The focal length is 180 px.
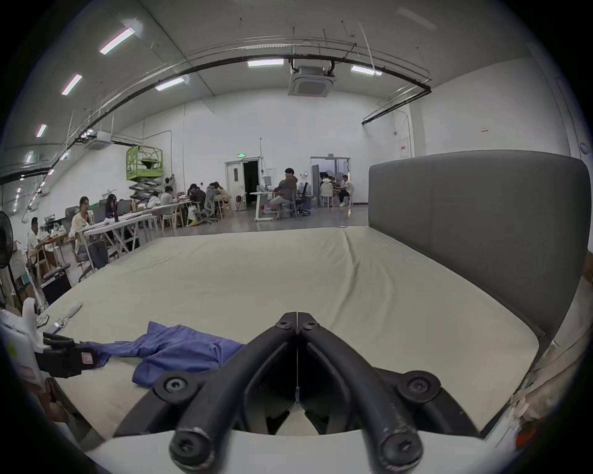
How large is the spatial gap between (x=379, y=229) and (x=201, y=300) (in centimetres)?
120.9

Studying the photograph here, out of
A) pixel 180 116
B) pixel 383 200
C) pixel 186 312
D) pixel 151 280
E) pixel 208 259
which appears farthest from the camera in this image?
pixel 180 116

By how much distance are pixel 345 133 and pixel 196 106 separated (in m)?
6.626

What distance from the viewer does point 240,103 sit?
18.658ft

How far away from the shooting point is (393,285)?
54.2 cm

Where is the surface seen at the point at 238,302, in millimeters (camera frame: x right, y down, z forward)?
(-181, 206, 510)

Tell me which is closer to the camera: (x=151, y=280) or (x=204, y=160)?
(x=151, y=280)

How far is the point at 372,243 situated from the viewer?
97.6cm

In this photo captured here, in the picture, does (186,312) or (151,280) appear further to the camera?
(151,280)

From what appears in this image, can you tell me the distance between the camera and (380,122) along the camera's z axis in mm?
6306

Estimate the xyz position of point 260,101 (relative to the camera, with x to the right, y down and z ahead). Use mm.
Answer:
(-1484, -5614, 5750)

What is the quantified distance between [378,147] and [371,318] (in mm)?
8322

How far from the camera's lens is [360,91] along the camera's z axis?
5.635m

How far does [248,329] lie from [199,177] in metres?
7.662

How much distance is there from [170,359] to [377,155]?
8.550 m

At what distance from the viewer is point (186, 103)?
528.1 cm

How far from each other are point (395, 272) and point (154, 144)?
9.616 m

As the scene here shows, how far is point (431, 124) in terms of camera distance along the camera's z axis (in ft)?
15.782

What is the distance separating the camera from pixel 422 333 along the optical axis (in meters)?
0.314

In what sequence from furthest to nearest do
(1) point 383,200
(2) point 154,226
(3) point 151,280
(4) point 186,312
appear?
(2) point 154,226 > (1) point 383,200 > (3) point 151,280 > (4) point 186,312

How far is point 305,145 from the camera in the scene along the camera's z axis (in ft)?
21.294

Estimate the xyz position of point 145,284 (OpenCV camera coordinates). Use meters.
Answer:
(-0.660, 0.210, 0.565)

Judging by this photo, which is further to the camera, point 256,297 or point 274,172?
point 274,172
